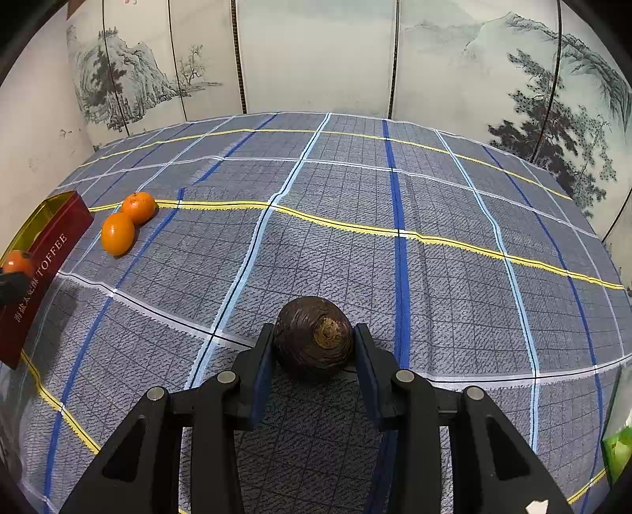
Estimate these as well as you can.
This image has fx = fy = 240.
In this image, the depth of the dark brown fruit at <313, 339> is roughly 98 mm.
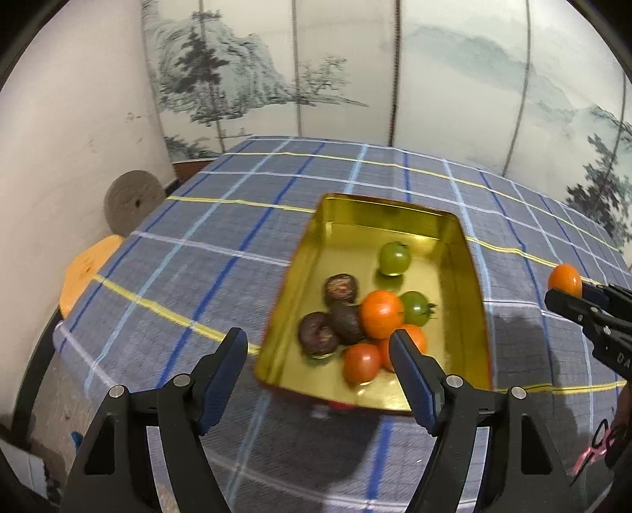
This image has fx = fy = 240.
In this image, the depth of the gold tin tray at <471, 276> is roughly 205 mm.
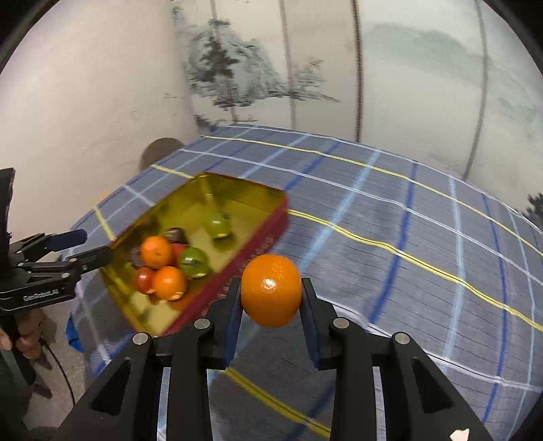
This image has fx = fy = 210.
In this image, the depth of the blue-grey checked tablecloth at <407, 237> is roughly 246 mm.
